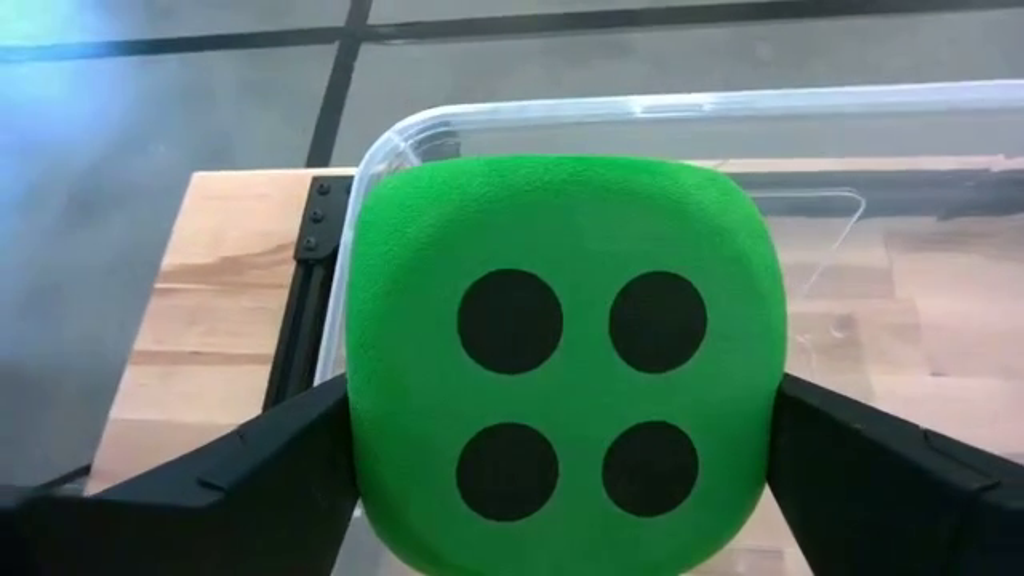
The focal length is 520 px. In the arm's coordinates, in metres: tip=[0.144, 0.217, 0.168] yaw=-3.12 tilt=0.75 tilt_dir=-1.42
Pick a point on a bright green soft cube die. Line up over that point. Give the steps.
Bright green soft cube die: pixel (560, 407)
Going straight down, the gripper lands at: (564, 382)
Gap right in the picture: about 0.000 m
Gap up in the picture: about -0.009 m
Picture right, in the arm's axes = (cos(yaw), sin(yaw)) = (cos(-3.12), sin(-3.12)) = (-1.000, -0.022)
Picture up, in the arm's axes = (-sin(yaw), cos(yaw)) = (0.022, -1.000)
Move = gap right * picture right + gap up * picture up = 0.000 * (-1.000, -0.022) + (-0.009) * (0.022, -1.000) = (0.000, 0.009) m
Goal = tip + move = (0.144, 0.217) + (0.000, 0.009) = (0.144, 0.226) m
Distance to move = sqrt(0.000^2 + 0.009^2) = 0.009 m
Already lined up (within 0.02 m)? 0.009 < 0.02, so yes
